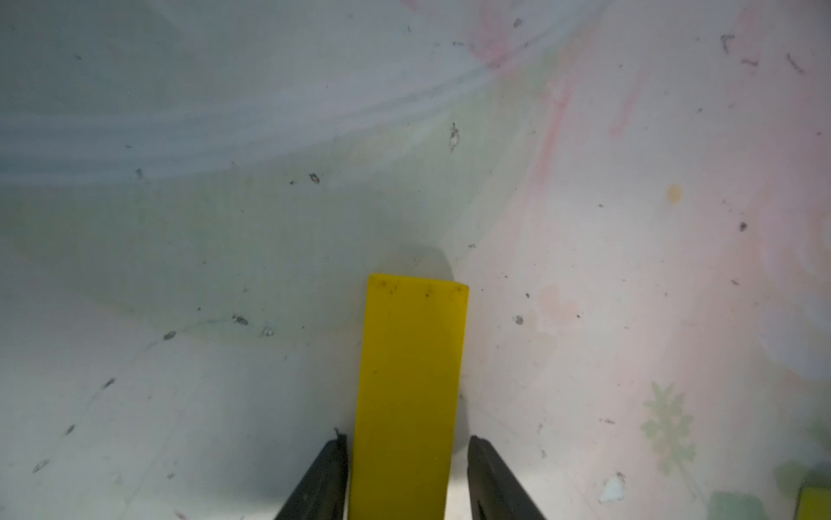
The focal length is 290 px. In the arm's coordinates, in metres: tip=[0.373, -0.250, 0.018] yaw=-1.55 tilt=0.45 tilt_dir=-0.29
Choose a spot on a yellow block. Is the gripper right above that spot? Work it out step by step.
Yellow block: at (412, 382)
Going straight down, the gripper lands at: (407, 441)
Gap right in the image ≈ -0.001 m
Gap up in the image ≈ 0.024 m
Image right, in the arm's axes = (cos(yaw), sin(yaw)) = (cos(-1.55), sin(-1.55)) = (0.021, -1.000)
Image up, in the arm's axes = (-sin(yaw), cos(yaw)) = (1.000, 0.021)
Move = gap right * image right + gap up * image up = -0.001 * (0.021, -1.000) + 0.024 * (1.000, 0.021) = (0.024, 0.002) m
Goal = tip + move = (0.373, -0.250) + (0.024, 0.002) = (0.397, -0.248) m
Distance to move = sqrt(0.024^2 + 0.002^2) = 0.024 m
Lined up (within 0.02 m)? 0.024 >= 0.02, so no
